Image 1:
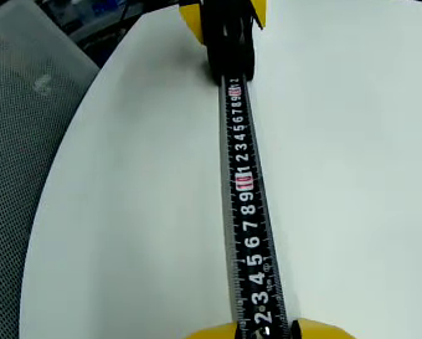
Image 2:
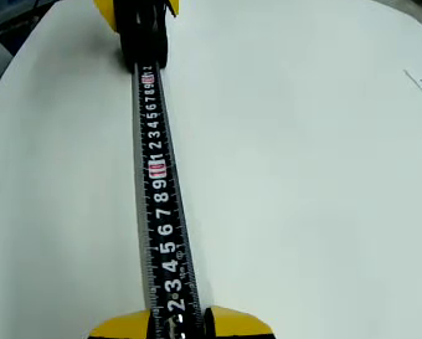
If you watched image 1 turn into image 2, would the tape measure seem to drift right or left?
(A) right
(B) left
B

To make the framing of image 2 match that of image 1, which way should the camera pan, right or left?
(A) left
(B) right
A

